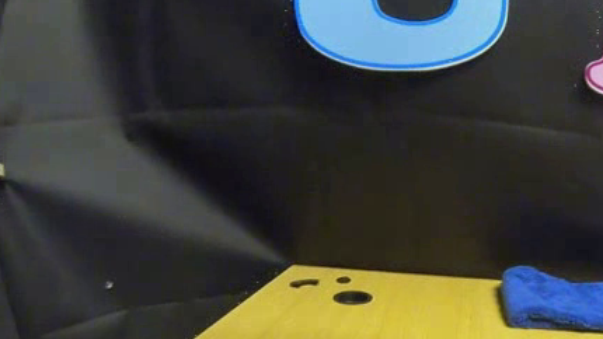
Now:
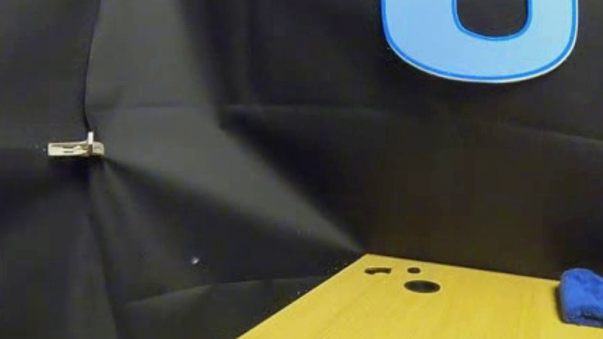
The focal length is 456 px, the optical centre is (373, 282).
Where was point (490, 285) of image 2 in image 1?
[425, 290]
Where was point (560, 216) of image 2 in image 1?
[496, 212]
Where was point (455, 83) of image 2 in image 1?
[376, 74]
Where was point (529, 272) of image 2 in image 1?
[467, 273]
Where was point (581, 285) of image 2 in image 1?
[525, 283]
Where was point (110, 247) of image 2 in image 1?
[18, 275]
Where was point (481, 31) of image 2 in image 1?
[403, 16]
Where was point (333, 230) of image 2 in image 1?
[253, 242]
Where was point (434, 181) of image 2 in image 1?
[356, 182]
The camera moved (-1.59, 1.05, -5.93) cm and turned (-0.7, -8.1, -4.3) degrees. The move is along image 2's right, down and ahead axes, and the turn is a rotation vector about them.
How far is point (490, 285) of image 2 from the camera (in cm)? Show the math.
In image 1: (425, 290)
Lens distortion: small
Without the rotation = (425, 290) rotated by (0.7, 8.1, 4.3) degrees = (491, 291)
Disparity in y = 291 − 285 = 6 px, too small to triangulate
Depth by eye ≈ 78.2 cm
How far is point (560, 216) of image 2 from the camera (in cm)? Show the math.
In image 1: (496, 212)
Lens distortion: too large to triangulate
Depth by eye ≈ 70.1 cm
